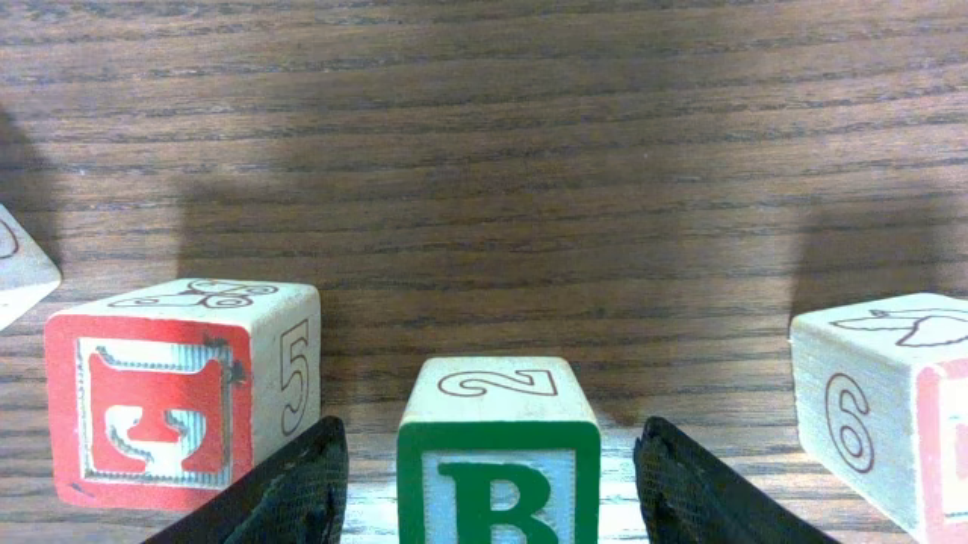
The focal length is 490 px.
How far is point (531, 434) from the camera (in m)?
0.07
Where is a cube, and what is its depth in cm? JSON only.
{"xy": [499, 440], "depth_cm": 7.0}
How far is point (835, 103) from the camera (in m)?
0.09
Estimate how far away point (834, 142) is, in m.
0.10
